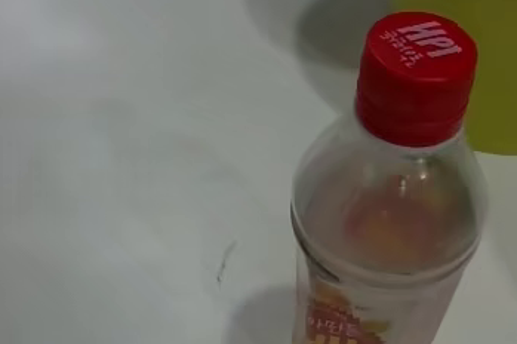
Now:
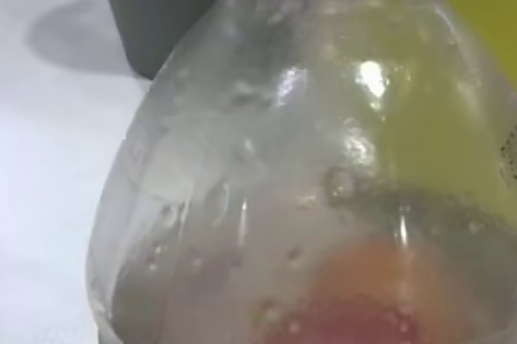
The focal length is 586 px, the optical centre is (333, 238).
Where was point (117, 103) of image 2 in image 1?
out of view
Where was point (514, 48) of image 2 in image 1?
out of view
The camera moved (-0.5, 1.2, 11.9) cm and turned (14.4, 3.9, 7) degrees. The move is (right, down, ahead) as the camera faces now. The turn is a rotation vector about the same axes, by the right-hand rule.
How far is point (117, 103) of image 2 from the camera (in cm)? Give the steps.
Match in image 1: out of view, so can't triangulate
Depth ~ 45.6 cm
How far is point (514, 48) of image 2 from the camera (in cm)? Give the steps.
Match in image 1: out of view, so can't triangulate
Depth ~ 22.6 cm
